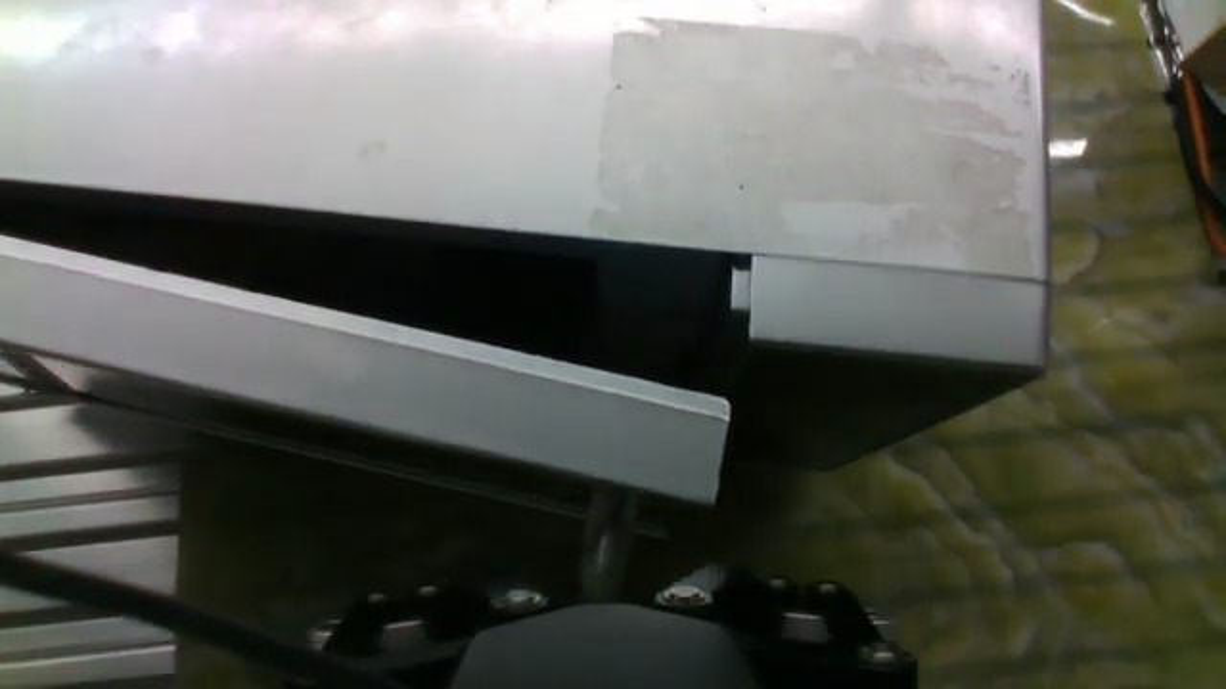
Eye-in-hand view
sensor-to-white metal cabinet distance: 9.3 inches
